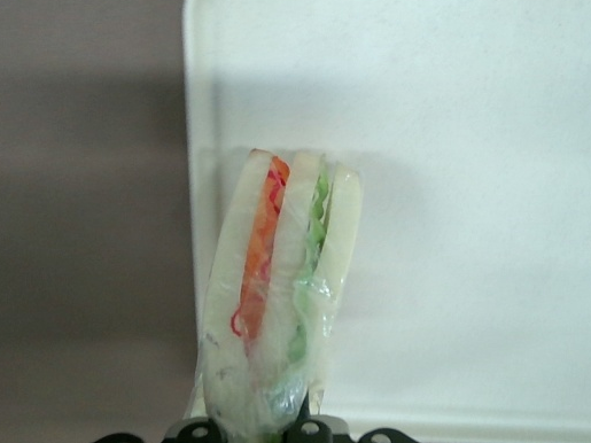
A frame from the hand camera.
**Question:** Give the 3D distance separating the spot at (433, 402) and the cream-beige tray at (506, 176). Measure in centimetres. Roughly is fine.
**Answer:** As the crow flies, the spot at (433, 402) to the cream-beige tray at (506, 176) is 15 cm.

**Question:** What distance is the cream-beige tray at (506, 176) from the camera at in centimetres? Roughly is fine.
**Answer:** Looking through the camera, the cream-beige tray at (506, 176) is about 22 cm away.

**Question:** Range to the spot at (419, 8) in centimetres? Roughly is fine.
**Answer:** In camera coordinates, the spot at (419, 8) has a depth of 20 cm.

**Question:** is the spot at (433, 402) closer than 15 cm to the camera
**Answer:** no

